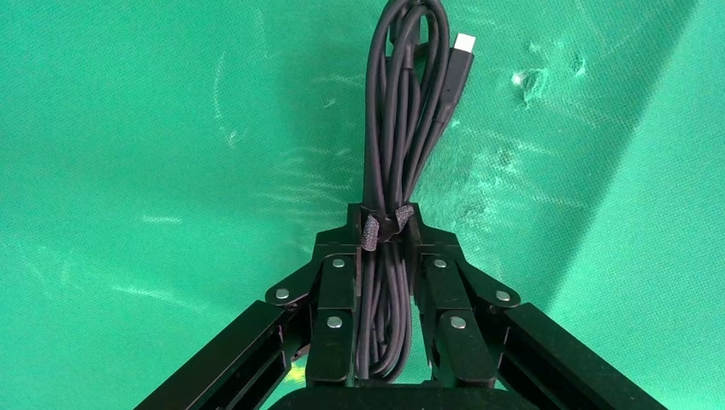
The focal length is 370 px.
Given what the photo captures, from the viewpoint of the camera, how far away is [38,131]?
6.97 inches

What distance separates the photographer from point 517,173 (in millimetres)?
172

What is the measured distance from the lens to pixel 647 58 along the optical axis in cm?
16.1

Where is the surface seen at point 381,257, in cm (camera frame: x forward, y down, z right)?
(15.4, 2.0, 0.8)

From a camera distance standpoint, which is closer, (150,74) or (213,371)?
(213,371)

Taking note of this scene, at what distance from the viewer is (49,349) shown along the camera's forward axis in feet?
0.66

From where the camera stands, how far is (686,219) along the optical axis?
0.569ft

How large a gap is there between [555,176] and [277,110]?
13.2 cm

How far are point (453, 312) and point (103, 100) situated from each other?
182 mm

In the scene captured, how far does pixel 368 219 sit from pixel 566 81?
0.11m

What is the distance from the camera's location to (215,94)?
0.559 feet

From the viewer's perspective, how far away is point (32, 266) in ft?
0.63

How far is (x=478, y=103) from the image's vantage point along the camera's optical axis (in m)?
0.17

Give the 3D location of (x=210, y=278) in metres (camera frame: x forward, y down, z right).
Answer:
(0.188, 0.035, -0.077)

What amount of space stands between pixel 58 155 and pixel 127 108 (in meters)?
0.04

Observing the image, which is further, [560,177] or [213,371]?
[560,177]

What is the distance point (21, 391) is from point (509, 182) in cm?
28.4

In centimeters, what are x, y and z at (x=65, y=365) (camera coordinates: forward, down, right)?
(20.2, 8.5, -16.3)

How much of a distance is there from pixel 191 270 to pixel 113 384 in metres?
0.08

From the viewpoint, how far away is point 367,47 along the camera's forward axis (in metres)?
0.16
